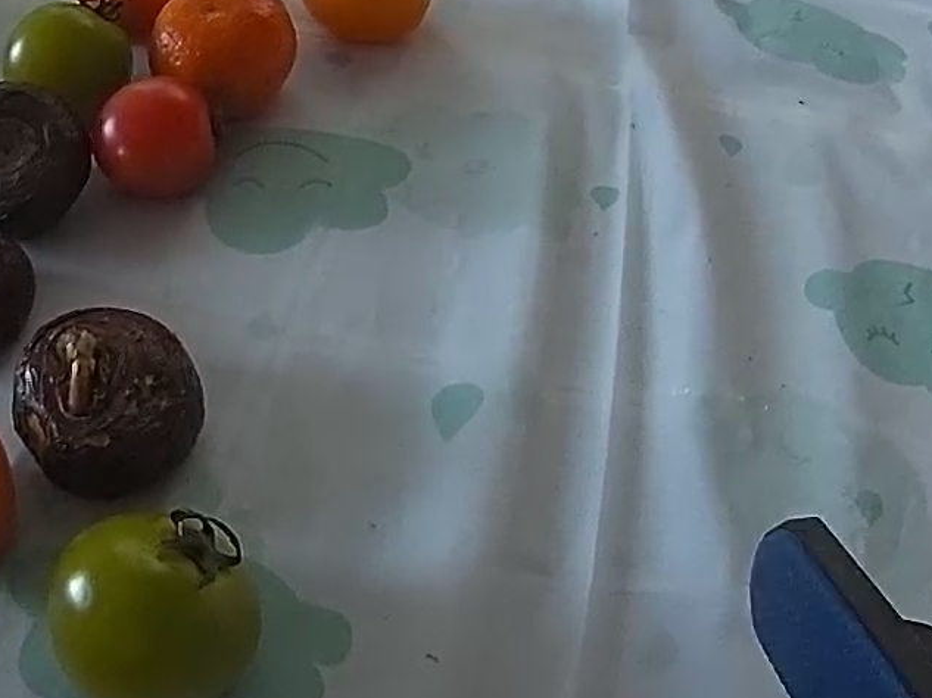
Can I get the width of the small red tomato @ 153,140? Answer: 0.031 m
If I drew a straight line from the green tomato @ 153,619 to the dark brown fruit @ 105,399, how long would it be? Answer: 0.051 m
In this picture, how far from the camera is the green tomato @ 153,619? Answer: 0.133 m
